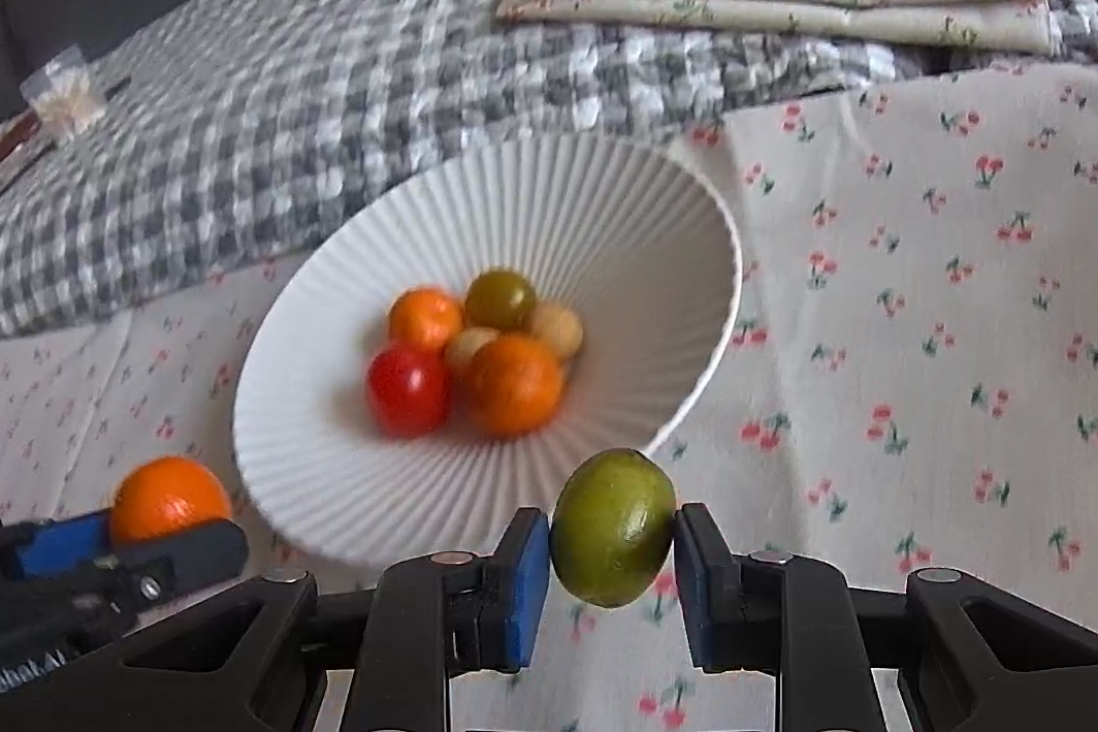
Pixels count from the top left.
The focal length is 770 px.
If a robot misplaced the red tomato seen at [410, 396] onto the green fruit seen at [611, 527]'s location, which direction in the image fixes it, left or right?

left

Suppose the green fruit seen at [611, 527] is pushed on its left side, camera view. Does it slide toward the red tomato seen at [410, 396]?

no

